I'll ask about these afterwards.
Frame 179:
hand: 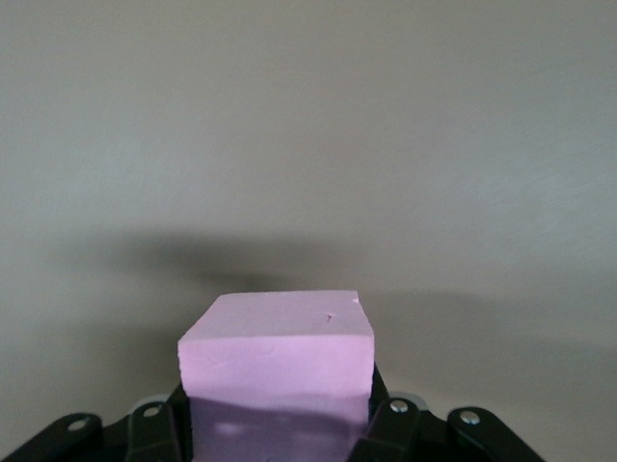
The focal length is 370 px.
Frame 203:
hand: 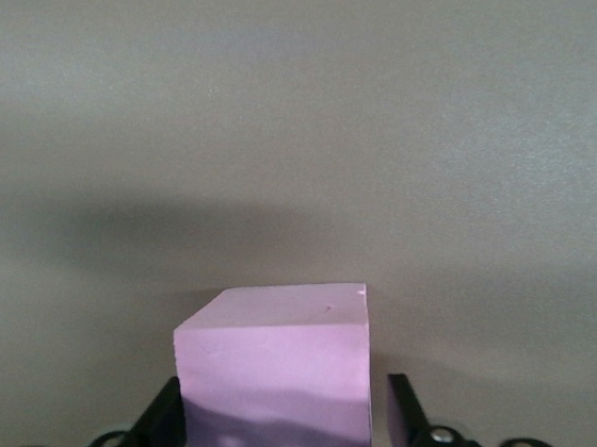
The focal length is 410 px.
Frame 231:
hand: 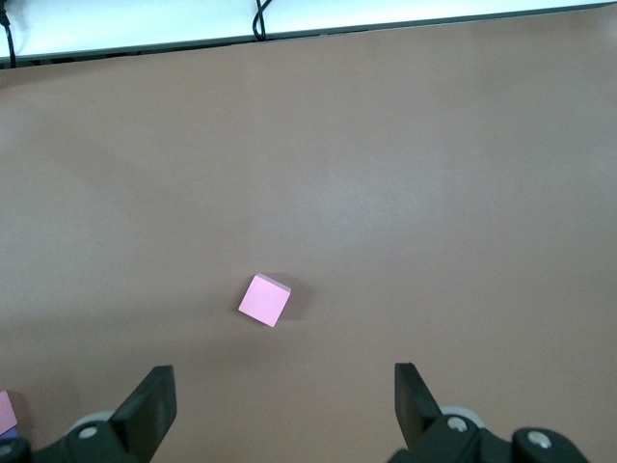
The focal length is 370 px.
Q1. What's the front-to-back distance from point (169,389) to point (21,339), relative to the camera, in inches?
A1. 19.0 in, approximately.

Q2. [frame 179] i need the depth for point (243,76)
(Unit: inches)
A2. Estimated at 12.0 in.

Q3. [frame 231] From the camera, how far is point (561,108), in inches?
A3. That's 25.9 in.

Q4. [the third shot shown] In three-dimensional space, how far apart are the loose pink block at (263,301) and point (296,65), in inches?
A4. Around 16.0 in.

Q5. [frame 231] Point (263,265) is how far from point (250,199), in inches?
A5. My estimate is 4.6 in.

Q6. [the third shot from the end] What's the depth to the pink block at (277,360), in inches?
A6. Depth: 4.9 in.

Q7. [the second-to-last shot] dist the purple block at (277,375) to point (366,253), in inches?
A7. About 2.8 in apart.

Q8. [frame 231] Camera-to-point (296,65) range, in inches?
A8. Approximately 25.6 in.

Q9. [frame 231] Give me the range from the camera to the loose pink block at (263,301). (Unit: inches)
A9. About 22.8 in.

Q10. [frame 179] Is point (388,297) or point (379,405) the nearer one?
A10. Looks like point (379,405).

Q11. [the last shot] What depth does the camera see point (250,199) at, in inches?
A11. It's about 25.3 in away.

